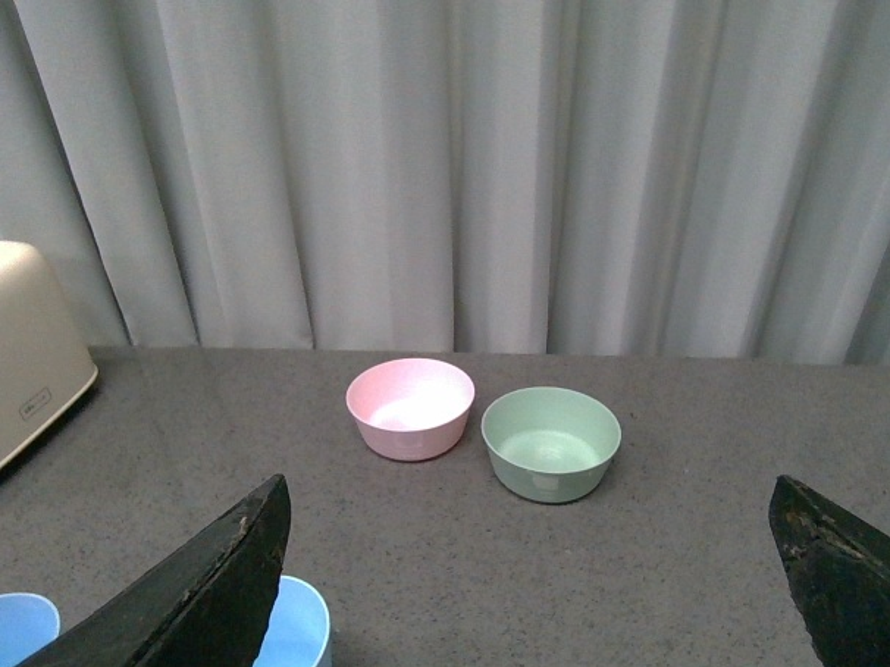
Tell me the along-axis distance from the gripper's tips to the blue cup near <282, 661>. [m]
roughly 0.138 m

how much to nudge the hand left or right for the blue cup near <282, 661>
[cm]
left: 12.3 cm

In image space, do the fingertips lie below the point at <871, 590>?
no

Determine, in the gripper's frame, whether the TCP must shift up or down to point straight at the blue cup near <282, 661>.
down

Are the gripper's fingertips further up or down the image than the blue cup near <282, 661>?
up

